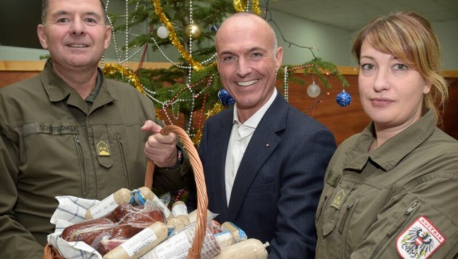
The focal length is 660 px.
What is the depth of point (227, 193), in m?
2.185
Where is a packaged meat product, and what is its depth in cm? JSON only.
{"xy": [110, 203], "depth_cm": 197.8}
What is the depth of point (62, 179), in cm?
213.9
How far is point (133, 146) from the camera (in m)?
2.301
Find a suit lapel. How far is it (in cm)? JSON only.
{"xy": [257, 152], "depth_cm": 212.4}
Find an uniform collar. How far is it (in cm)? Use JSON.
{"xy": [390, 146], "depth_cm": 187.1}
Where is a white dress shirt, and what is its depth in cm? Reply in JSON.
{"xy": [240, 142], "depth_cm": 226.0}
